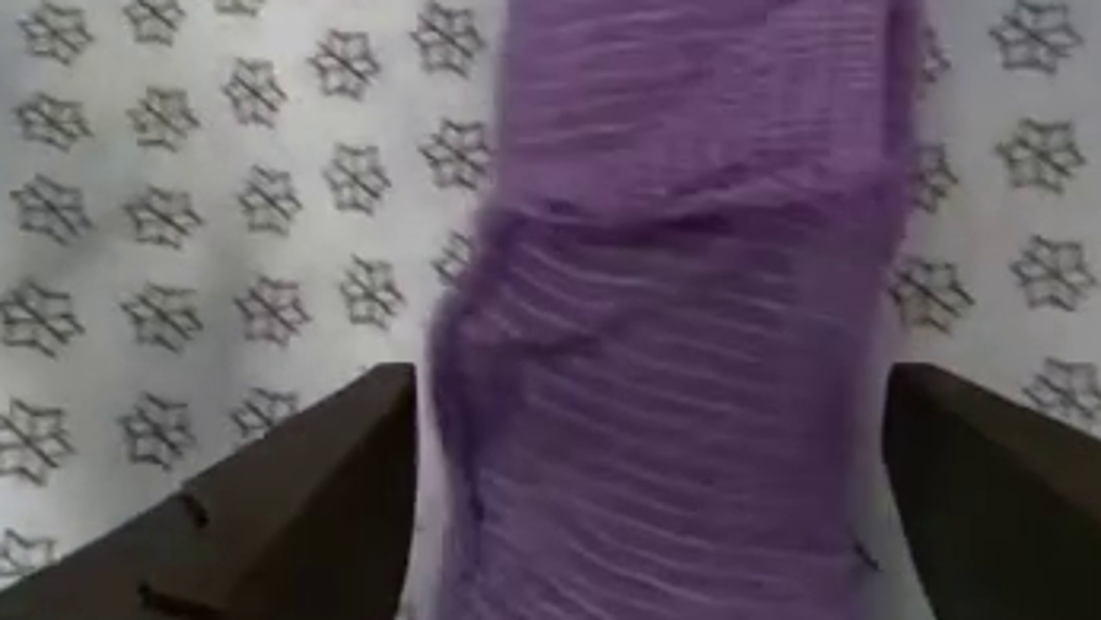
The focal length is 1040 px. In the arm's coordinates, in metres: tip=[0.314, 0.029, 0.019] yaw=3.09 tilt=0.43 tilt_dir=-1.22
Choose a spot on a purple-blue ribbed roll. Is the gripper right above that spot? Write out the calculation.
Purple-blue ribbed roll: pixel (676, 287)
Where the gripper would land: (649, 405)
Gap right in the image ≈ 0.002 m
Gap up in the image ≈ 0.012 m
Image right, in the arm's axes = (cos(yaw), sin(yaw)) = (cos(3.09), sin(3.09)) = (-0.999, 0.052)
Image up, in the arm's axes = (-sin(yaw), cos(yaw)) = (-0.052, -0.999)
Move = gap right × image right + gap up × image up = 0.002 × (-0.999, 0.052) + 0.012 × (-0.052, -0.999) = (-0.003, -0.012) m
New position = tip + move = (0.314, 0.029) + (-0.003, -0.012) = (0.311, 0.017) m
Length of the move = √((-0.003)² + (-0.012)²) = 0.012 m
Lined up (within 0.02 m)? 0.012 < 0.02, so yes
